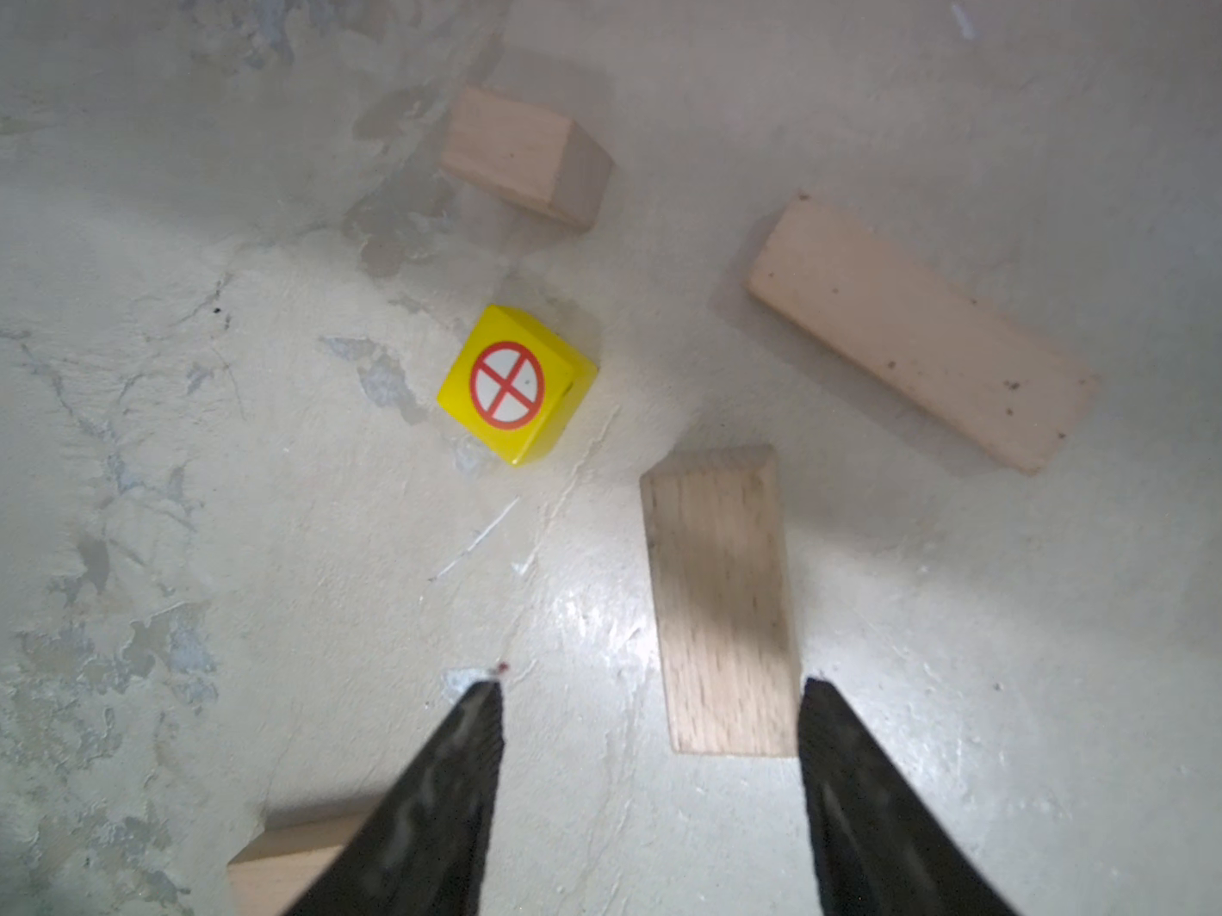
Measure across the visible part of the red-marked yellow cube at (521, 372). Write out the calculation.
True size ≈ 3.2 cm
Edges: (474, 434), (553, 333)
Size in pixels = sqrt((553 - 474)^2 + (434 - 333)^2) = 128 px
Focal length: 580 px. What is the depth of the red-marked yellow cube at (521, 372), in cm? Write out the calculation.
Distance from the camera = focal length * true size / size in pixels = 580 * 3.2 / 128 = 14.5 cm
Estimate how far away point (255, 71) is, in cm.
18.5
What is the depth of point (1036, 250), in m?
0.135
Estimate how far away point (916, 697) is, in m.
0.147
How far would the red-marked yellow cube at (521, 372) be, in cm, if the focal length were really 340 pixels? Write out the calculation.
Distance from the camera = focal length * true size / size in pixels = 340 * 3.2 / 128 = 8.5 cm
